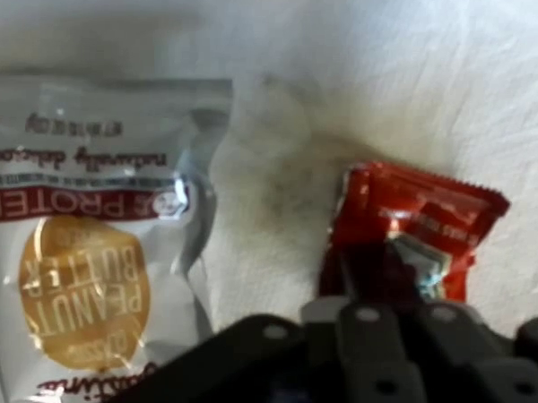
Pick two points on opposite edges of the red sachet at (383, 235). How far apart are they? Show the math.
Real size ≈ 3.5 cm
Endpoints: (333, 223), (473, 257)
Size in the image = √((473 − 333)² + (257 − 223)²) = 144 px
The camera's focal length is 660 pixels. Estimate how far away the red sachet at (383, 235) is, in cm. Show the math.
Depth = focal length × real size ÷ size in the image = 660 × 3.5 ÷ 144 = 16.0 cm
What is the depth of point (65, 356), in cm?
16.5
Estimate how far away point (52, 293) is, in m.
0.159
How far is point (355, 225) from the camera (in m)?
0.159
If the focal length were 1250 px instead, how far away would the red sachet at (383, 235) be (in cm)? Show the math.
Depth = focal length × real size ÷ size in the image = 1250 × 3.5 ÷ 144 = 30.4 cm
